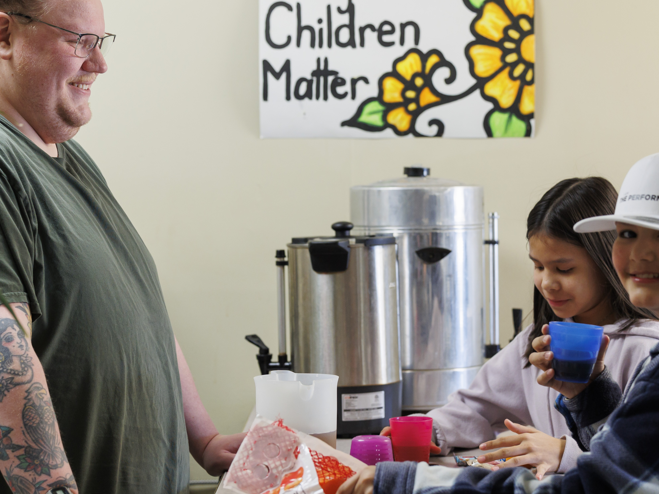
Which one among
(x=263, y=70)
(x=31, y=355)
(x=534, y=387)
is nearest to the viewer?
(x=31, y=355)

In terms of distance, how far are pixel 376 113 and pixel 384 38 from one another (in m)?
0.21

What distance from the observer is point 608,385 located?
4.14ft

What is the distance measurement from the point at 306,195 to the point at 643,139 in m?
0.97

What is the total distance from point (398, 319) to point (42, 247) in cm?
87

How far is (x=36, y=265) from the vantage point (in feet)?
4.00

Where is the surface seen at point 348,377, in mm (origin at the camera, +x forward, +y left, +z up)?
(1760, -38, -266)

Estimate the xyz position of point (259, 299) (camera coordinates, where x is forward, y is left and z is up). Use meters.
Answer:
(2.44, 0.20, -0.15)

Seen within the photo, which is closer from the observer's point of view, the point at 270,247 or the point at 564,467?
the point at 564,467

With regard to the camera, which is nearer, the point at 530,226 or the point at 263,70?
the point at 530,226

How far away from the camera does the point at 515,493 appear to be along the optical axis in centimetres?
94

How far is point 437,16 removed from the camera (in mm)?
2415

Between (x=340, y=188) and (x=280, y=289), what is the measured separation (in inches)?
23.1

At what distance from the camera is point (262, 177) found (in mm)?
2429

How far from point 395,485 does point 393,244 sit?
2.99 ft

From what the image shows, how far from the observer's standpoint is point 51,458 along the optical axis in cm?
109

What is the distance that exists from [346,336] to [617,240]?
2.56ft

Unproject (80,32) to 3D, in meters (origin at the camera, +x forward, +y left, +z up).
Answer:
(1.39, 0.40, 0.34)

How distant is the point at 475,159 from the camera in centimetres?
244

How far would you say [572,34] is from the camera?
2447 mm

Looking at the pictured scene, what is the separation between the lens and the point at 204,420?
1.65 m

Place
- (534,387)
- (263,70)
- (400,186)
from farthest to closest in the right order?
(263,70) → (400,186) → (534,387)
